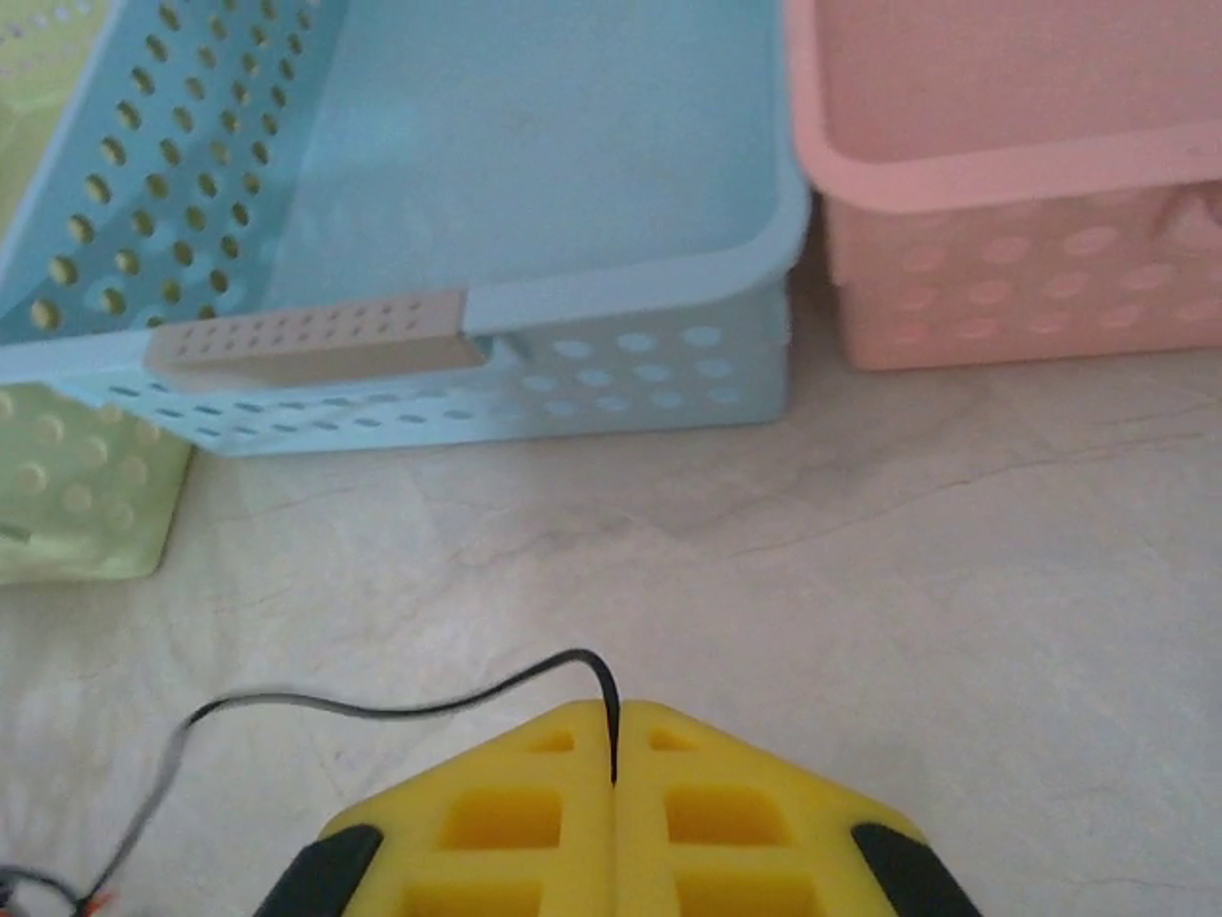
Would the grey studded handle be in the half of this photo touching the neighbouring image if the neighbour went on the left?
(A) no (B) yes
(B) yes
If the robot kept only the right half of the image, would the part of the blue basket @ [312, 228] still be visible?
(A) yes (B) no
(B) no
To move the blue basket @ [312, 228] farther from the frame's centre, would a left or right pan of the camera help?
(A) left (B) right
(B) right
